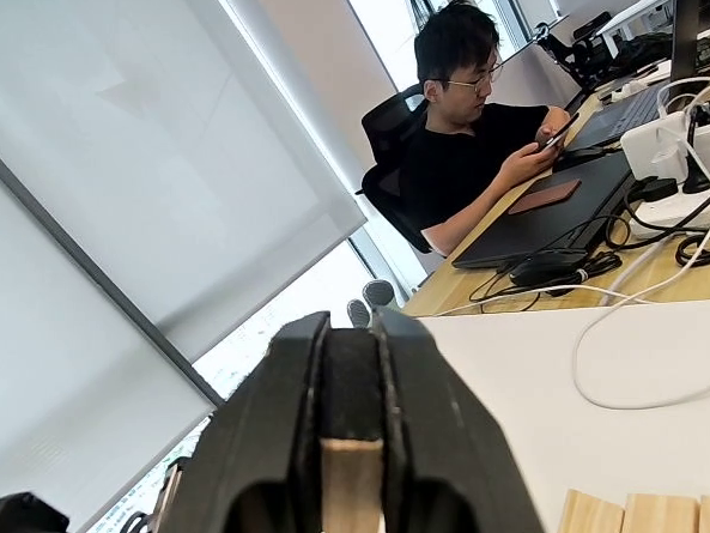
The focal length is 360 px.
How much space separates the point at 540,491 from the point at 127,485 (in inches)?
59.13

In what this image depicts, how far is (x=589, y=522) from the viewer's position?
0.746 ft

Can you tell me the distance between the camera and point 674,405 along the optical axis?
0.280 meters

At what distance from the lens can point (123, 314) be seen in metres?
1.340

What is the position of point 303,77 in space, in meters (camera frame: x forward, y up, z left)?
(1.569, 0.778, 0.213)

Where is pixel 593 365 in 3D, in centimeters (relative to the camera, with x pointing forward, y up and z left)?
(35.6, -9.9, -23.6)

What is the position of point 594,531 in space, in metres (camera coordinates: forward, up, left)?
(0.222, -0.170, -0.154)

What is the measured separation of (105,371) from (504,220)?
1.391 meters

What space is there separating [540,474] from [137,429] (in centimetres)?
144.8

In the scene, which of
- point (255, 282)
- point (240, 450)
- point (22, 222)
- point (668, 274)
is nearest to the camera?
point (240, 450)

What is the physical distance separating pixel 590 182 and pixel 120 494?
169.1 cm

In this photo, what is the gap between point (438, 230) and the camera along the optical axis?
1064 millimetres

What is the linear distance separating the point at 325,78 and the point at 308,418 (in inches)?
69.12

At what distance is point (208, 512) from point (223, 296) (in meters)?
1.633

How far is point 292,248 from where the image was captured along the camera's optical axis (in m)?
1.784

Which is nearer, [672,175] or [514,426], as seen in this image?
[514,426]

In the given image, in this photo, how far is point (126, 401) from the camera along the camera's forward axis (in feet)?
4.230

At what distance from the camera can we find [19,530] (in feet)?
0.640

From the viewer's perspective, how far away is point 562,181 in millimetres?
776

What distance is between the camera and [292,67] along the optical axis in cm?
157.7

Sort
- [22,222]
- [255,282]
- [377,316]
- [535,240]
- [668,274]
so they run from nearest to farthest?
[377,316], [668,274], [535,240], [22,222], [255,282]

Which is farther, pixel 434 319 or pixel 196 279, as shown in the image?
pixel 196 279

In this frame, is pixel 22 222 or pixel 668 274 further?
pixel 22 222
